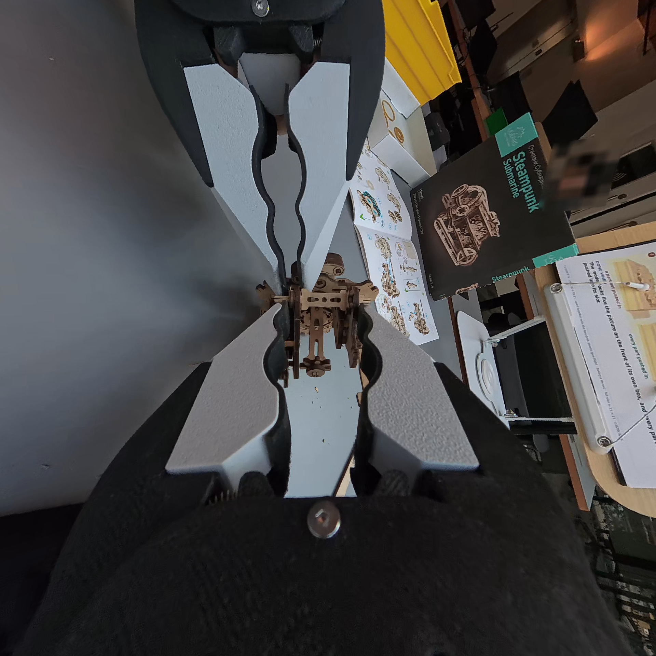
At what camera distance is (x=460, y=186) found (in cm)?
40.1

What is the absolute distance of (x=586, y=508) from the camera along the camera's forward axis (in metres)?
1.222

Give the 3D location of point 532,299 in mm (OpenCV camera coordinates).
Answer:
(1084, -151, 1458)

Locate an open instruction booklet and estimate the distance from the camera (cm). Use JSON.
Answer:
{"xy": [390, 248], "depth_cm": 35.6}

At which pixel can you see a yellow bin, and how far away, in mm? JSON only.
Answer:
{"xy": [419, 42], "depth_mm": 427}

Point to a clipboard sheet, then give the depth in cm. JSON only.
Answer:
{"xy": [610, 355], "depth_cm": 33.7}

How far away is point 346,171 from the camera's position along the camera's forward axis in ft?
0.405

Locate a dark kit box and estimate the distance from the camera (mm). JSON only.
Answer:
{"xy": [490, 213], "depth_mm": 366}

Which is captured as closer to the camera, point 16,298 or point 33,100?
point 16,298

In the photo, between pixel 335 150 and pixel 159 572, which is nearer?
pixel 159 572

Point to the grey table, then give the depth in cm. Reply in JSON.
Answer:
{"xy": [319, 426], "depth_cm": 20.9}

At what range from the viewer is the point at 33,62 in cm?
13.8

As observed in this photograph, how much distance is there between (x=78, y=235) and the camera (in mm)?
134

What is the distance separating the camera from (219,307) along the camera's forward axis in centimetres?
17.6

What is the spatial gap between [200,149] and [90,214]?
73 mm

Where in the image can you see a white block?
(397, 135)

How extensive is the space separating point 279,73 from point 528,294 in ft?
5.615

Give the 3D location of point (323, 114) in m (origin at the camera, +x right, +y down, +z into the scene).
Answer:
(-0.002, -0.089, 0.114)

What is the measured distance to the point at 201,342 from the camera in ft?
0.535

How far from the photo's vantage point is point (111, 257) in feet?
0.464

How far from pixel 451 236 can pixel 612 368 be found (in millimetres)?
254

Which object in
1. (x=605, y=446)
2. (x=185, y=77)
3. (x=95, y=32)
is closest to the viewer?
(x=185, y=77)

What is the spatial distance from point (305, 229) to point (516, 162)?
1.212 feet
